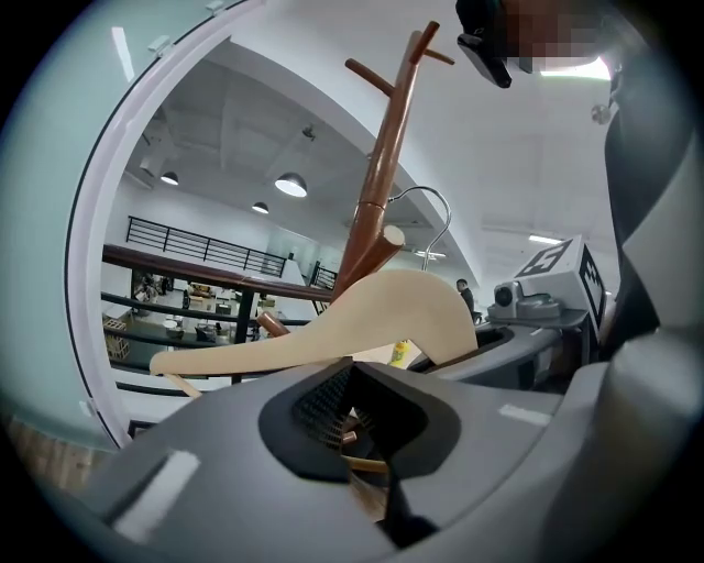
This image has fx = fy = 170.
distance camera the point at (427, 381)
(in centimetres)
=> 6.9 centimetres
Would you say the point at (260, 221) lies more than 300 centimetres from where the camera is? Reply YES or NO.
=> YES
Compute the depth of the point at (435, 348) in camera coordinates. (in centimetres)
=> 9.3 centimetres
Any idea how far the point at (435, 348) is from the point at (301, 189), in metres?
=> 2.849 metres
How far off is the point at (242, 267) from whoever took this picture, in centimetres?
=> 584.3 centimetres
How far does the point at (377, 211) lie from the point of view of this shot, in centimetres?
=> 17.1 centimetres
